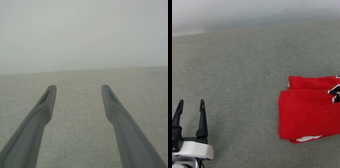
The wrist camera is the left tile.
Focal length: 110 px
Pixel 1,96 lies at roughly 11 inches from the camera.
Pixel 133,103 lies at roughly 10 inches from the camera.
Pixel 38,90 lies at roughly 12 inches from the camera.
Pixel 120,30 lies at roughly 21 inches from the camera.
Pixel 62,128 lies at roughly 8 inches from the camera.
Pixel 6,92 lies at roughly 11 inches from the camera.
